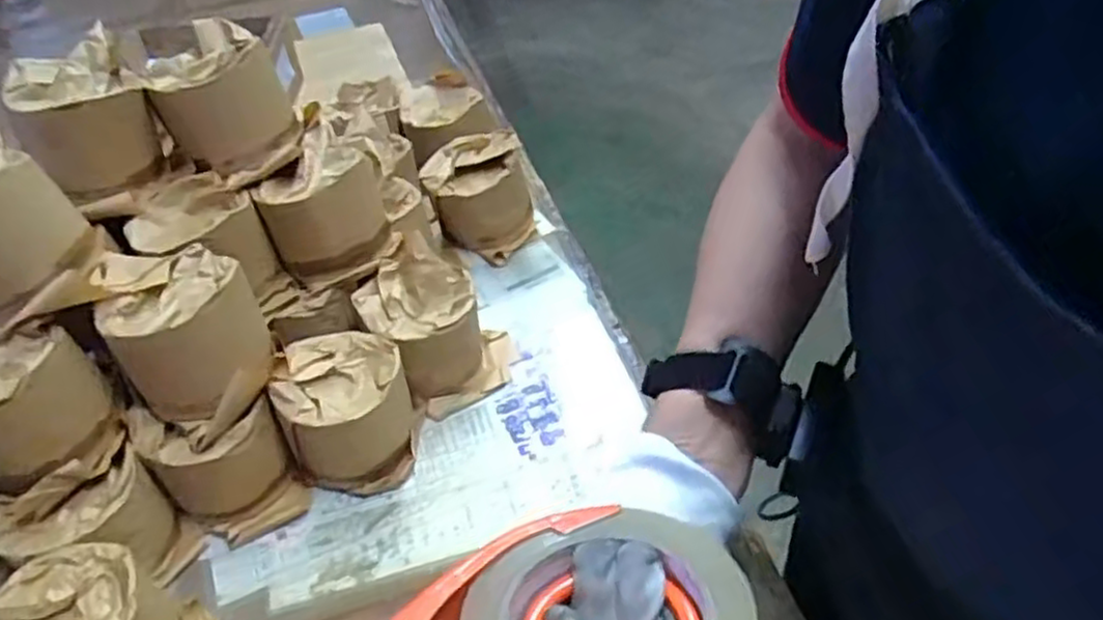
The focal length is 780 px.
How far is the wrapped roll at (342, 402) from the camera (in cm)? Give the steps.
Endpoints: (355, 330), (355, 494)
Real span ≈ 12.4 cm
Apparent span = 494 - 330 = 164 px
Depth = focal length × real span / apparent span = 780 × 12.4 / 164 = 59.0 cm
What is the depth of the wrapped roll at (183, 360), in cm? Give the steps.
Endpoints: (135, 258), (248, 408)
Real span ≈ 13.0 cm
Apparent span = √((248 - 135)² + (408 - 258)²) = 188 px
Depth = focal length × real span / apparent span = 780 × 13.0 / 188 = 53.9 cm
